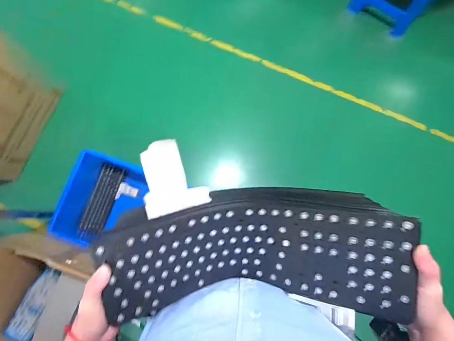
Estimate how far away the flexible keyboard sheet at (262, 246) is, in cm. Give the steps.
Edges: (92, 255), (412, 255)
Actual size ~ 44.2 cm
Size in pixels = 412 - 92 = 320 px
Focal length ~ 280 px
Depth = focal length * actual size / size in pixels = 280 * 44.2 / 320 = 38.7 cm
